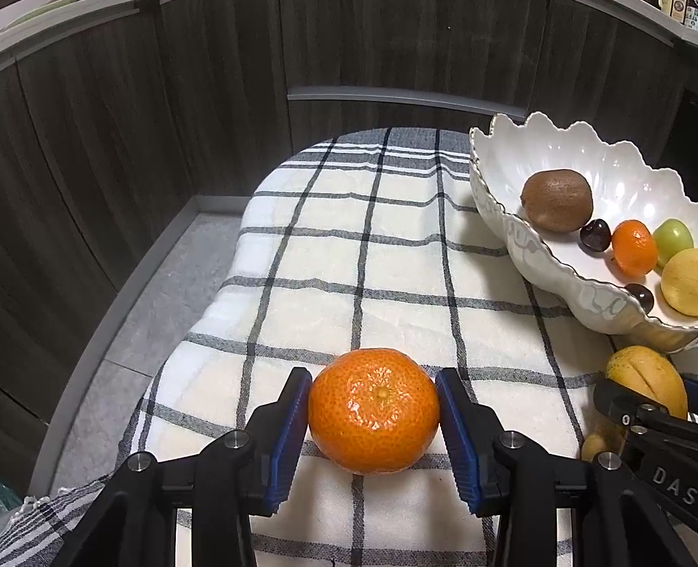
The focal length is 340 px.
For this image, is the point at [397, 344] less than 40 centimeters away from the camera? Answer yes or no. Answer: yes
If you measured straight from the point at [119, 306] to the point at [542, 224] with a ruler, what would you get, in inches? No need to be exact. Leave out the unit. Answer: 37
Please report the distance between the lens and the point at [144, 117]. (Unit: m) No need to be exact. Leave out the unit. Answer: 0.71
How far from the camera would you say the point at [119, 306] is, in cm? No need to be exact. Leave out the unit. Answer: 77
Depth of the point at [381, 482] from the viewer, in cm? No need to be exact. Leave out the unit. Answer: 14
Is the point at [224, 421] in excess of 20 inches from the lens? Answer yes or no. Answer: no
